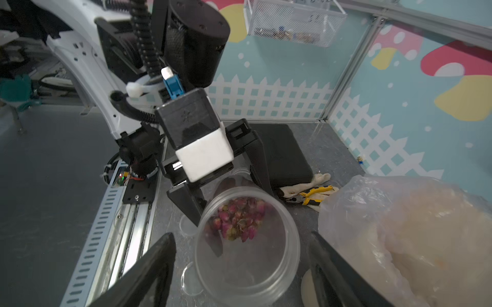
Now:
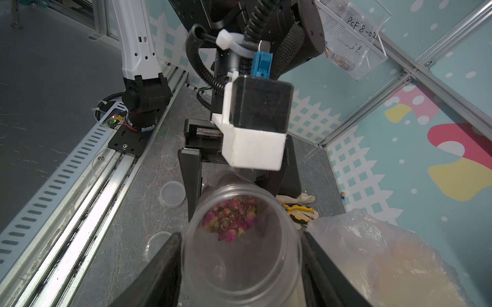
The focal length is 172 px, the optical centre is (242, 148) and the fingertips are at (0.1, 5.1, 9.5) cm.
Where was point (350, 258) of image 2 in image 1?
[358, 228]
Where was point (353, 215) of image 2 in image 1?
[354, 183]
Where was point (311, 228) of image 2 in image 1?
[323, 209]
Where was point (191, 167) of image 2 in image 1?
[183, 198]
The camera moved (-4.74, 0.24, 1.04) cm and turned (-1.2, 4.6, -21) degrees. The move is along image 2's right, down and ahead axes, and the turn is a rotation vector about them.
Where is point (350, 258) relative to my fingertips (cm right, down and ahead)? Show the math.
In image 1: (358, 228)
Lens distortion: small
With the camera's turn undone = (358, 228) rotated by (1.2, -4.6, 21) degrees = (305, 252)
Shift in x = 305 − 350 = -45 px
Pixels from centre = 305 − 242 = 63 px
Depth = (focal length × move right − pixels from centre × move ahead) / shift = (172 × (-4.74) − 63 × 1.04) / (-45) = (-815.28 − 65.52) / (-45) = -880.8 / (-45) = 19.6 cm
Right of the camera ≈ 12.4 cm
Down from the camera ≈ 11.7 cm
From the fingertips = (right, down, depth) − fingertips = (12.4, 11.7, 19.6) − (0.1, 5.1, 9.5) = (12.3, 6.6, 10.1) cm
Would closing now pinch that exact spot? no
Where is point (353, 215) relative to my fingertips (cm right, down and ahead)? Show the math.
In image 1: (354, 183)
Lens distortion: small
With the camera's turn undone = (354, 183) rotated by (1.2, -4.6, 21) degrees = (317, 211)
Shift in x = 317 − 353 = -36 px
Pixels from centre = 317 − 242 = 75 px
Depth = (focal length × move right − pixels from centre × move ahead) / shift = (172 × (-4.74) − 75 × 1.04) / (-36) = (-815.28 − 78) / (-36) = -893.28 / (-36) = 24.8 cm
Right of the camera ≈ 16.1 cm
Down from the camera ≈ 9.0 cm
From the fingertips = (right, down, depth) − fingertips = (16.1, 9.0, 24.8) − (0.1, 5.1, 9.5) = (16.0, 3.9, 15.3) cm
Would closing now pinch that exact spot? no
